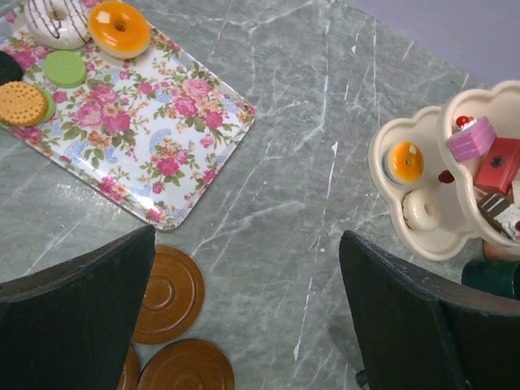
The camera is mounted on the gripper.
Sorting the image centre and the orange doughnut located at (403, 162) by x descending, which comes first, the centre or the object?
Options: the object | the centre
the object
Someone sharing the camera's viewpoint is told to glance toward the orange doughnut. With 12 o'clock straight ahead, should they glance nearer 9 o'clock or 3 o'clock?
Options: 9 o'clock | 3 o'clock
3 o'clock
